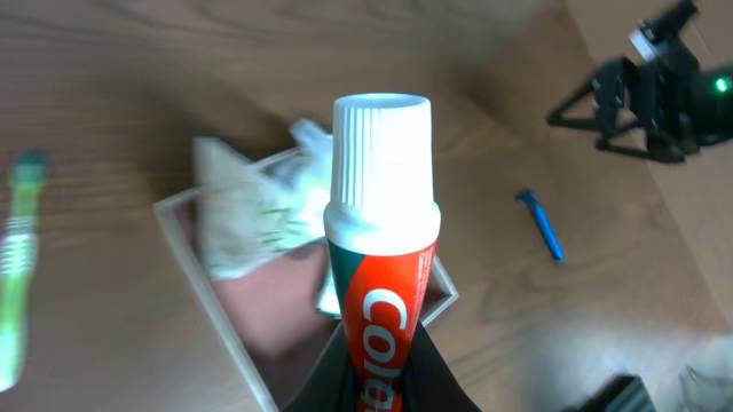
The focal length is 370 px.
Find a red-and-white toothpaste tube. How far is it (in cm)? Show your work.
Pixel: (383, 212)
Edges: (330, 252), (433, 252)
Size in pixels = 433 − 330 = 103 px
Real size ≈ 1.7 cm
Depth = focal length × real size / size in pixels = 370 × 1.7 / 103 = 6.1 cm
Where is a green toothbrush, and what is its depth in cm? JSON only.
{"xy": [18, 250], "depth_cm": 29.4}
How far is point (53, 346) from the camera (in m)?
0.286
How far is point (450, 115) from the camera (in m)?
0.559
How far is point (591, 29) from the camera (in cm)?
80.3
